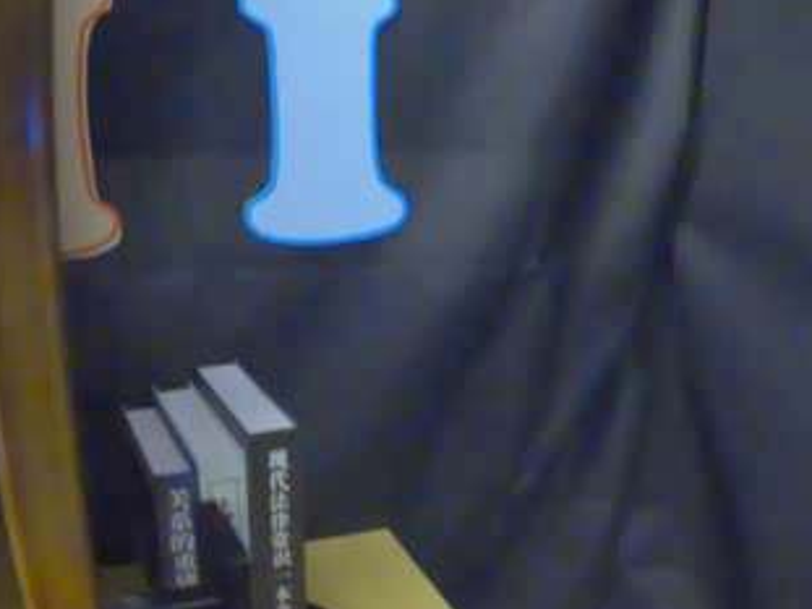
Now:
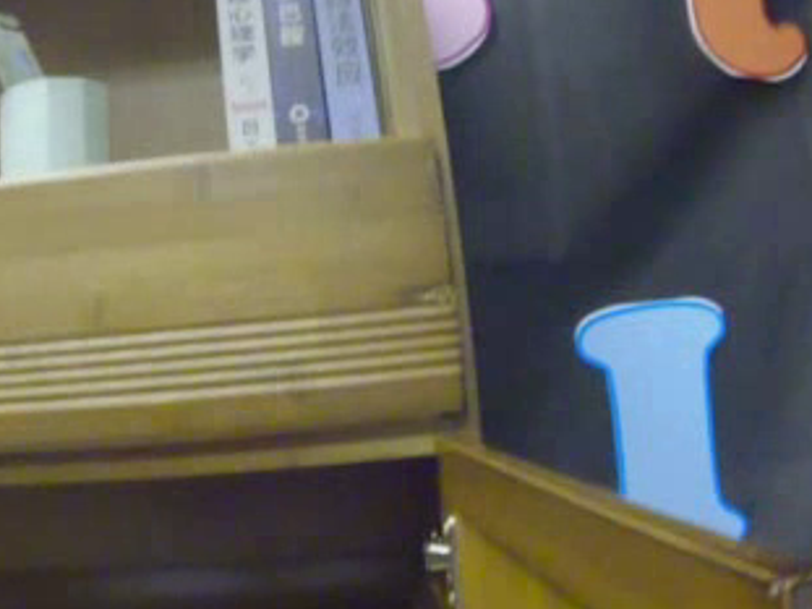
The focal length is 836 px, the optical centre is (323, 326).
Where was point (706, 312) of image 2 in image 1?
out of view
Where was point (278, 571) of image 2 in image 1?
out of view
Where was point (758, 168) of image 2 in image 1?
out of view
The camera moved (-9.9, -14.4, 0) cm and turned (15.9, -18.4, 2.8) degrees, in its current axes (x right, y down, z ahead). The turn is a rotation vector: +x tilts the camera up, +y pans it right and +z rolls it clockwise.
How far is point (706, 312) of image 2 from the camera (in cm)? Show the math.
Match in image 1: out of view, so can't triangulate
Depth ≈ 79.2 cm
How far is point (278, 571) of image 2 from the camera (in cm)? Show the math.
Match in image 1: out of view, so can't triangulate
Depth ≈ 76.1 cm
